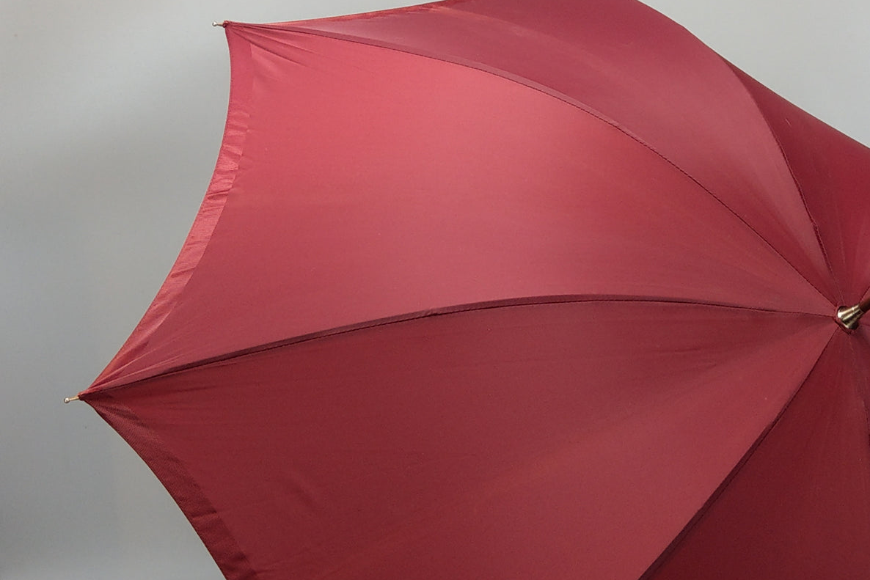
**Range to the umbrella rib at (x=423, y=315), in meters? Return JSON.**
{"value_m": 0.979}

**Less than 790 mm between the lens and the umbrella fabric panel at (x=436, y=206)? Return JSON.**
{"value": false}

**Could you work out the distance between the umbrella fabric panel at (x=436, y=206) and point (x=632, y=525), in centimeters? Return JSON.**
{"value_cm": 26.4}

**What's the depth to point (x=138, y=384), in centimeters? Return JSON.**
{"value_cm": 98.0}

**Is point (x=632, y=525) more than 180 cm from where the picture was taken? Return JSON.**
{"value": false}

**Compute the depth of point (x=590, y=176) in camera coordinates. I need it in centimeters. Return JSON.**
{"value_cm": 103.0}

